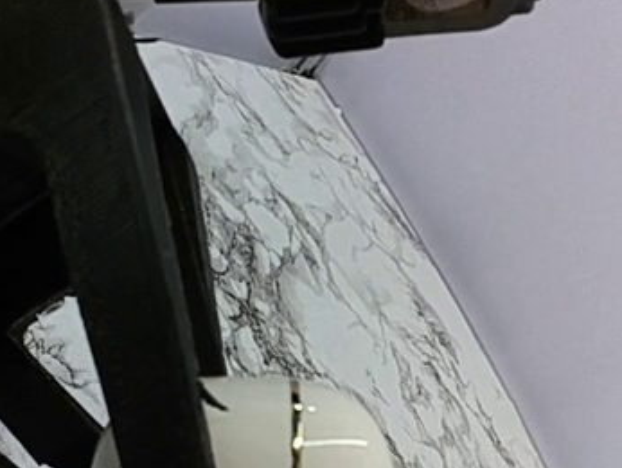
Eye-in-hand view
Input: The spot at 419,395 vs the spot at 511,243: is the first one nearer the camera?
Output: Yes.
Input: i need the depth for the spot at 63,213
[mm] Number only.
Output: 59
Input: Can you tell how much farther the camera is from the spot at 464,130 than from the spot at 486,20 in mm? Number only.
Output: 625
Input: In this picture, how far from the camera is the spot at 507,279 in mm? Number only.
Output: 697
Input: Give an estimate of the distance between the spot at 507,279 and the spot at 486,20. [mm] Number only.
Output: 619
Input: What is the distance between the spot at 419,395 and the spot at 464,130, measured point to point in mm? Number only.
Output: 343
Input: How far apart, point to point, are the spot at 63,213 and the spot at 511,243 in mm? Number only.
Output: 686
